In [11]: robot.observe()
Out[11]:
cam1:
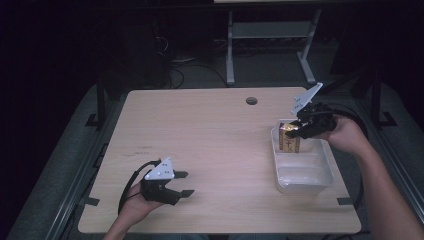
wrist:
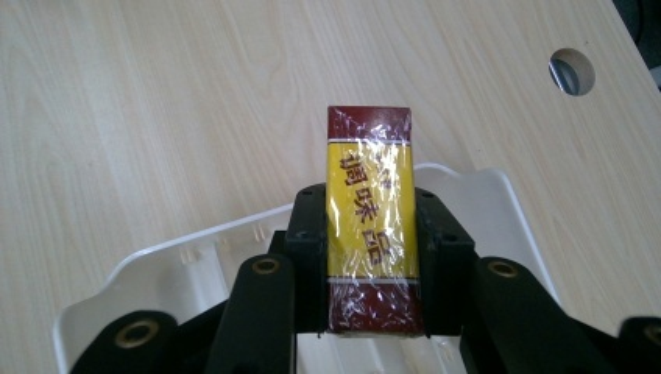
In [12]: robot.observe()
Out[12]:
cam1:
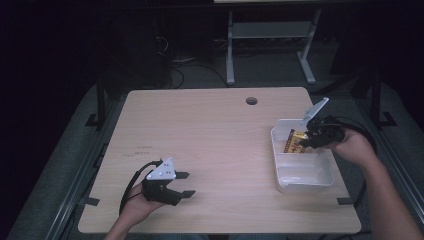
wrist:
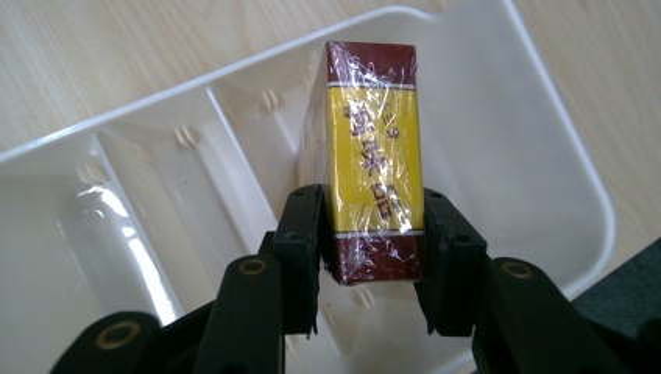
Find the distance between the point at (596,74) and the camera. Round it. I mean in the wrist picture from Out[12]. 24 cm.
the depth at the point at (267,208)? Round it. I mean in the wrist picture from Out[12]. 19 cm.
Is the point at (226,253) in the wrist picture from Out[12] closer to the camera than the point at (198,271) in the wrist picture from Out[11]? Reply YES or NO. YES.
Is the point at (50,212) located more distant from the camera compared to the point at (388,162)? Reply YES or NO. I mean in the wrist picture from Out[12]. YES.
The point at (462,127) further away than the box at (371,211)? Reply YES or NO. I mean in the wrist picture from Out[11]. YES.
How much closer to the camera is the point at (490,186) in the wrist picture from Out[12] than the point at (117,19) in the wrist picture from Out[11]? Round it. 6 cm.
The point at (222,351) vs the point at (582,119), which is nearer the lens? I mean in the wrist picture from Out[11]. The point at (222,351).
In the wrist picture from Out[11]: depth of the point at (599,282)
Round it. 29 cm.
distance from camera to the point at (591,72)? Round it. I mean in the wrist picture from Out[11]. 32 cm.
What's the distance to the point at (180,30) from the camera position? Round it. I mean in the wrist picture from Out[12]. 20 cm.
